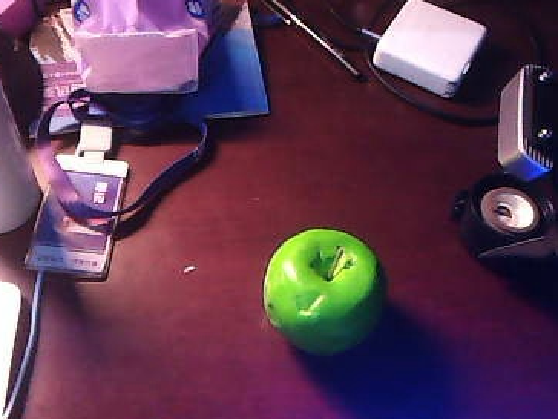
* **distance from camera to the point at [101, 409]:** 466 mm
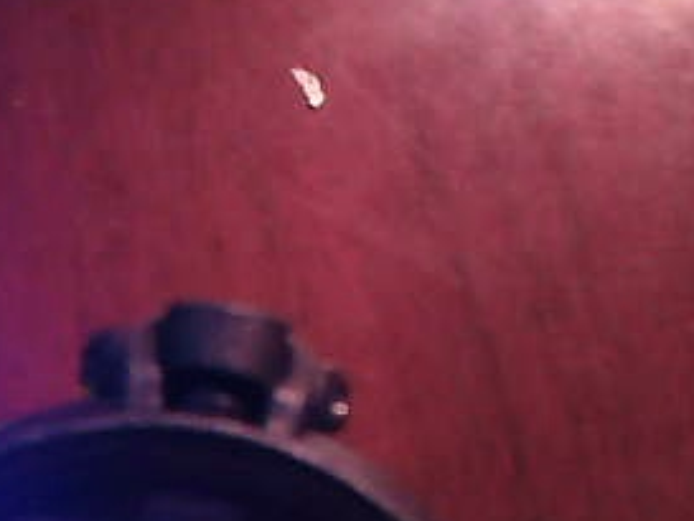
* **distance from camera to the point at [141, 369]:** 92 mm
